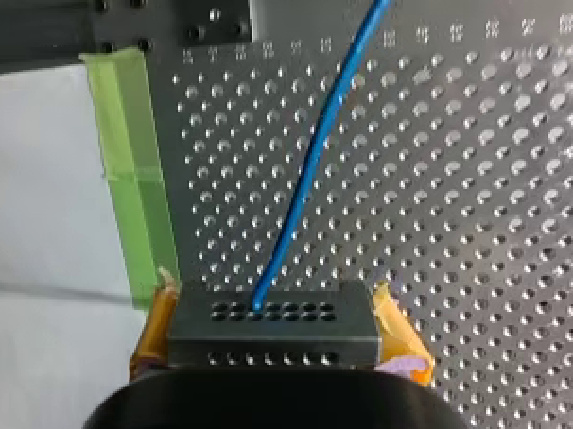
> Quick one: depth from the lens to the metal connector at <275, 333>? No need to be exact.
0.11 m
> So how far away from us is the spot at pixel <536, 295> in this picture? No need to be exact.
0.40 m
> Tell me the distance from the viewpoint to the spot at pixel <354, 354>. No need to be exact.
0.11 m
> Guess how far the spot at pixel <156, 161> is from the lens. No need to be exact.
0.44 m
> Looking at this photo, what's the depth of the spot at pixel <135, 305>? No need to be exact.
0.49 m
